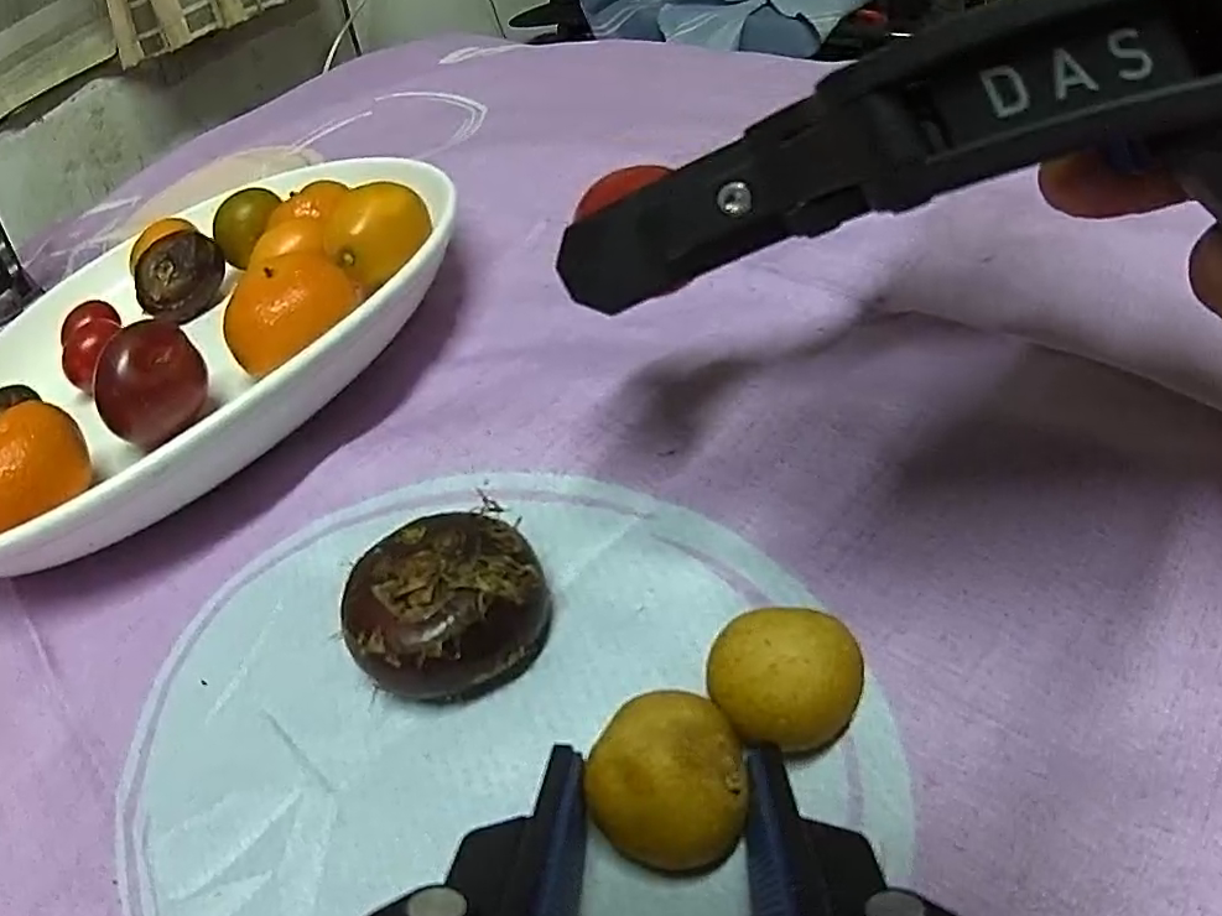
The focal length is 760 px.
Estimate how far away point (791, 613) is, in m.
0.129
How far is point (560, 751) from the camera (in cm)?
11.9
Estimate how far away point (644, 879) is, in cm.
11.8
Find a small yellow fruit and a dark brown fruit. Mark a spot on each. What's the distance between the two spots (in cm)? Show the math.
Small yellow fruit: pixel (667, 795), depth ≈ 10.9 cm
Dark brown fruit: pixel (447, 605), depth ≈ 13.6 cm
Gap across the image ≈ 4.8 cm
Depth gap = 13.6 - 10.9 = 2.7 cm
Straight-line distance = √(gap across the image² + depth gap²) = √(4.8² + 2.7²) = 5.5 cm
